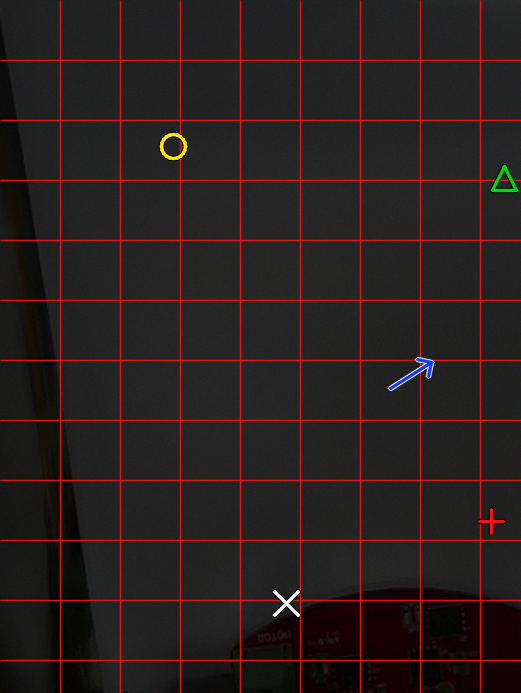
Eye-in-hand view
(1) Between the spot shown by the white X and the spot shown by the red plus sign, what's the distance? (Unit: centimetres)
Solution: 3.9 cm
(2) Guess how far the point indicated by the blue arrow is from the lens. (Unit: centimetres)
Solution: 11.0 cm
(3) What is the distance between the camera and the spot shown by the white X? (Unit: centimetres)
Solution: 11.5 cm
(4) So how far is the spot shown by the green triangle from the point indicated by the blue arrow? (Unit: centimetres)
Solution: 3.2 cm
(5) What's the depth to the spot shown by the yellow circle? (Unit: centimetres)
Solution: 10.5 cm
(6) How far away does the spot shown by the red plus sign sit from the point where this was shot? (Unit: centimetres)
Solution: 11.4 cm
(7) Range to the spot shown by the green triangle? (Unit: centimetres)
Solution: 10.7 cm
